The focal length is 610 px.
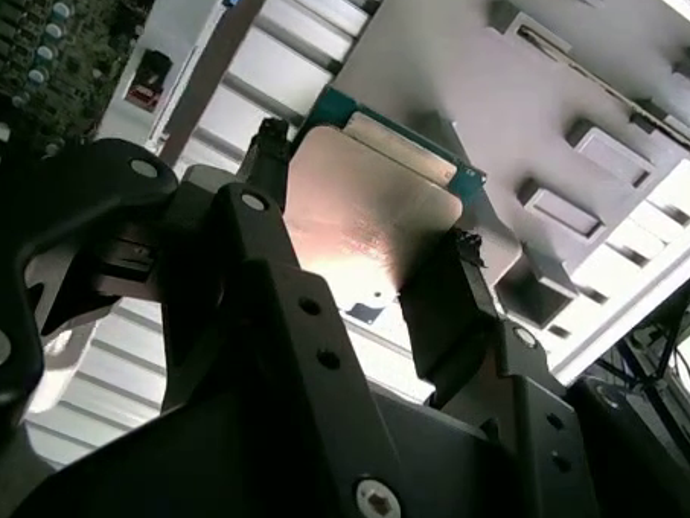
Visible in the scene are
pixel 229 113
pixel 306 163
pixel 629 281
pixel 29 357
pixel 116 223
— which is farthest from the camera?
pixel 629 281

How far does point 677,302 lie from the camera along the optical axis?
141.1 centimetres

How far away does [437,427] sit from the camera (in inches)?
3.43

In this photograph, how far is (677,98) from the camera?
1.216ft

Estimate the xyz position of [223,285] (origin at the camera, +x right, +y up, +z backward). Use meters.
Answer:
(-0.020, -0.004, -0.097)

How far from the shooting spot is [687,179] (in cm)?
40.9

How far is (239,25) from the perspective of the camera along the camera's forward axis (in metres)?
0.324

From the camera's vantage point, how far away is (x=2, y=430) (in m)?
0.061

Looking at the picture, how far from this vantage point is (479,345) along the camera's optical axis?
4.95 inches

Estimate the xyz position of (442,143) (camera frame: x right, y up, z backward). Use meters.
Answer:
(0.054, 0.065, -0.342)

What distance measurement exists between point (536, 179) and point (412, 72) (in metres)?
0.110

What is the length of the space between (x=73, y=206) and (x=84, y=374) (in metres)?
0.444

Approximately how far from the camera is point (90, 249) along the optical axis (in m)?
0.097

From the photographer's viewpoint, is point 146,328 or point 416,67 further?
point 146,328

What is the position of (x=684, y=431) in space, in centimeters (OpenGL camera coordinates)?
(64.8, -33.0, -118.3)

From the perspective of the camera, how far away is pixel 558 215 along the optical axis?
0.400 meters

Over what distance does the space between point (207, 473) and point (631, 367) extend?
1.361m

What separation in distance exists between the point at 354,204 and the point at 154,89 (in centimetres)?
8.9

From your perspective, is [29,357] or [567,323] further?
[567,323]

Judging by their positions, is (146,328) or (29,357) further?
(146,328)

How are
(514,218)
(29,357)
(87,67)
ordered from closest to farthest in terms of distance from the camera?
(29,357)
(87,67)
(514,218)

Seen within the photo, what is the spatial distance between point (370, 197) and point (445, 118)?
24.7 cm

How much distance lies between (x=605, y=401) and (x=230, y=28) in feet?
0.928
